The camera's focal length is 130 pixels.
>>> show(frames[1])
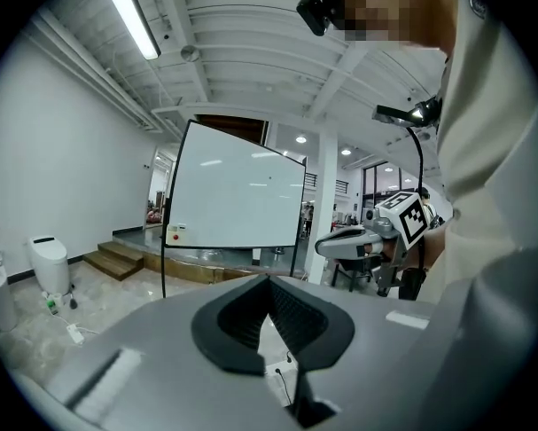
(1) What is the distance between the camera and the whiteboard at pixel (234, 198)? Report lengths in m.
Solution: It's roughly 1.00 m from the lens.
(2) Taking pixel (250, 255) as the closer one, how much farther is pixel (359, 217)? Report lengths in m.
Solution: Pixel (359, 217) is 4.43 m farther back.
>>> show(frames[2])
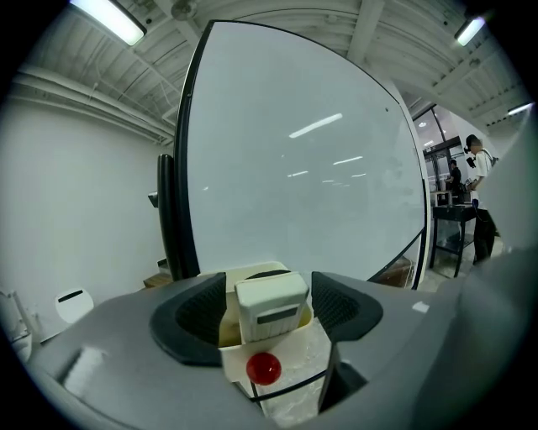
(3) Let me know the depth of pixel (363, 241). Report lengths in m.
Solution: About 0.26 m from the camera.
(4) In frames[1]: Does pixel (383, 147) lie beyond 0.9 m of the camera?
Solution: Yes
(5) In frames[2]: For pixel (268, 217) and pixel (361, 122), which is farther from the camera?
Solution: That would be pixel (361, 122).
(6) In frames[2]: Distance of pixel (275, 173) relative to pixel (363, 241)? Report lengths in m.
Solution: The distance is about 0.26 m.
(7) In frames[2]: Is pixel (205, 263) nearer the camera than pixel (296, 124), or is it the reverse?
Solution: Going with pixel (205, 263).
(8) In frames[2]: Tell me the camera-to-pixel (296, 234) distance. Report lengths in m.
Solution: Looks like 0.21 m.
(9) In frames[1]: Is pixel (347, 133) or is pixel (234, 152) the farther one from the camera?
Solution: Looks like pixel (347, 133).
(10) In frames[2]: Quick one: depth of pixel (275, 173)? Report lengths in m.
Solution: I'd estimate 0.19 m.
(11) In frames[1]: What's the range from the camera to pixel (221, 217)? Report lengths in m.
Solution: Depth: 0.96 m.
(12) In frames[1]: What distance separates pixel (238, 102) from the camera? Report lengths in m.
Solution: Depth: 1.72 m.
